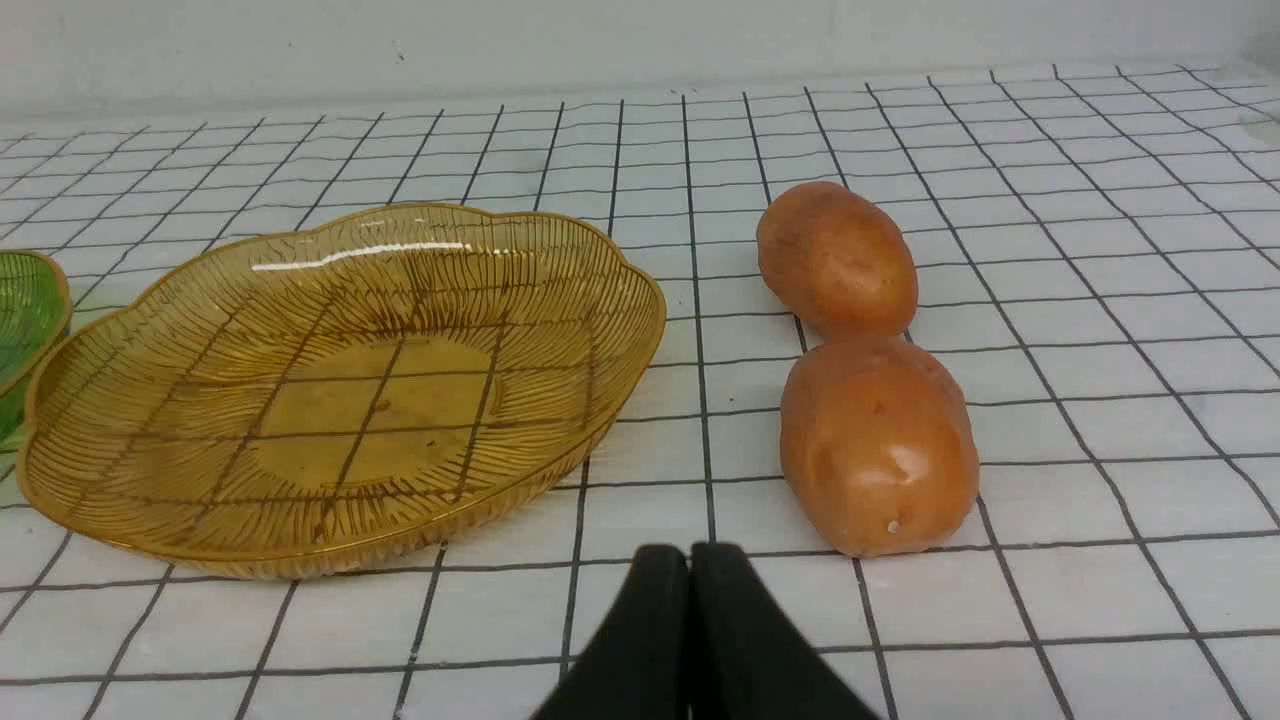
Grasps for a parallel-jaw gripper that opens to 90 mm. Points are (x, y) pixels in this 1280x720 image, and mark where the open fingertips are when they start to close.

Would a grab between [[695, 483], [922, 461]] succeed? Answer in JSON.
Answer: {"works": false, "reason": "finger_hits_object"}

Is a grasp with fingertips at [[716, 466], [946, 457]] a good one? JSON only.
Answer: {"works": false, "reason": "finger_hits_object"}

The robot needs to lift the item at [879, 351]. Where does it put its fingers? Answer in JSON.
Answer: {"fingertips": [[750, 457], [995, 450]]}

